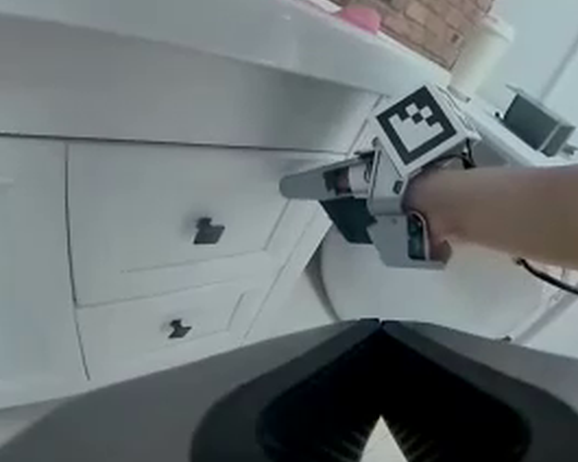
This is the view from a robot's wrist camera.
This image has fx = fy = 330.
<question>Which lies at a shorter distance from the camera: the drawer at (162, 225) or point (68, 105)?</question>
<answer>point (68, 105)</answer>
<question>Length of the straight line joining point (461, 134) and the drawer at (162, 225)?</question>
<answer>approximately 31.3cm</answer>
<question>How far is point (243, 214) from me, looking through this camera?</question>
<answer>approximately 41.9cm</answer>
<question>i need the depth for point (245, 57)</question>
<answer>approximately 22.8cm</answer>
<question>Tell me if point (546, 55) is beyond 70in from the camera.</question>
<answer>no</answer>
